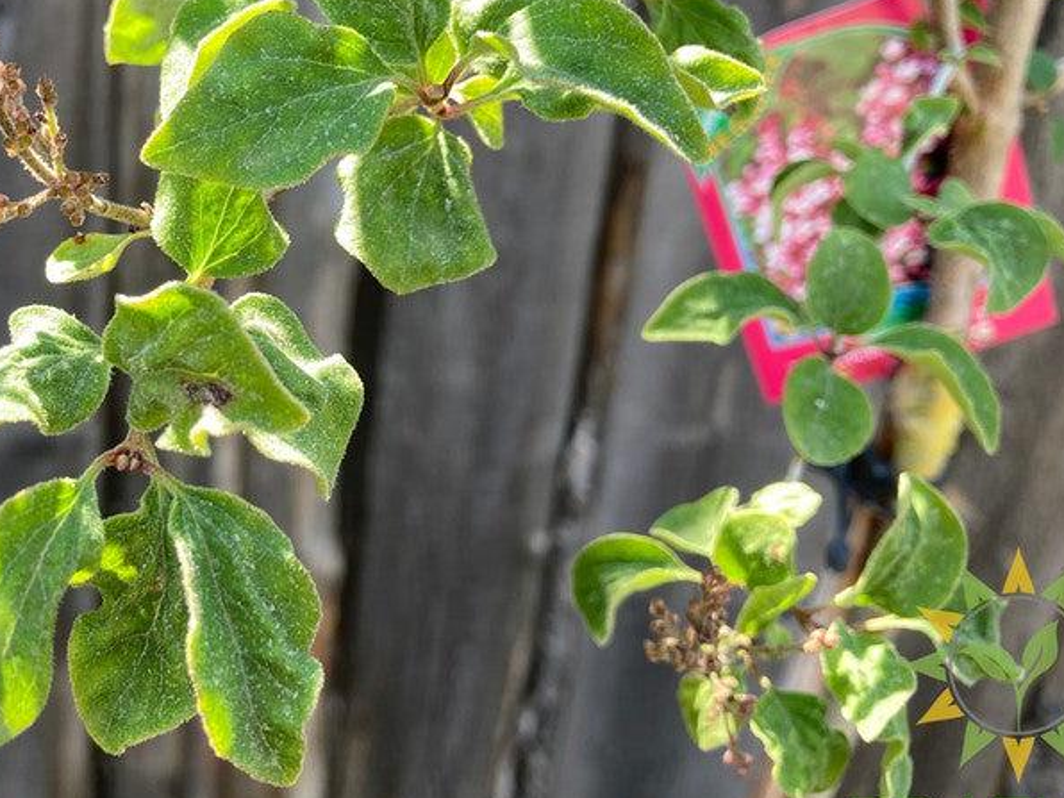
Does the pink plant tag at pixel [807, 122] fit in 20 centimetres of space side to side? Answer yes or no. Yes.
Compare the depth of the pink plant tag at pixel [807, 122] and the green leaf at pixel [247, 631]. Which is farther? The pink plant tag.
Let me check the distance from the pink plant tag at pixel [807, 122] to the green leaf at pixel [247, 631]. Roughly is fine. Approx. 29 centimetres.
how long the green leaf at pixel [247, 631] is? Roughly is fine. Approx. 5 centimetres.
